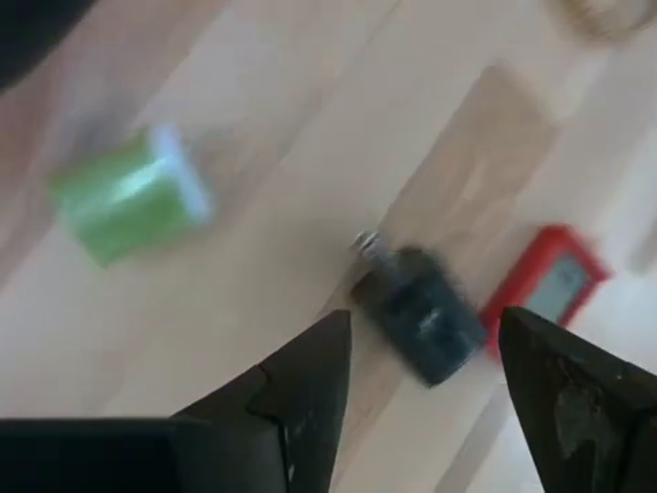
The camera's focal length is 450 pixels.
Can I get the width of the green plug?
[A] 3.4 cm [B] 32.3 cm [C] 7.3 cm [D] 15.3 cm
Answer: [A]
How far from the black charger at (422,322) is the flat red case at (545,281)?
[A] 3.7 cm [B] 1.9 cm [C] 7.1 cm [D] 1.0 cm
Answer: [C]
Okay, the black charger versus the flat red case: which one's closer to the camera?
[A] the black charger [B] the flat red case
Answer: [A]
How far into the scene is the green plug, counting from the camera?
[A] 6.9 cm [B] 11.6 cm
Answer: [B]
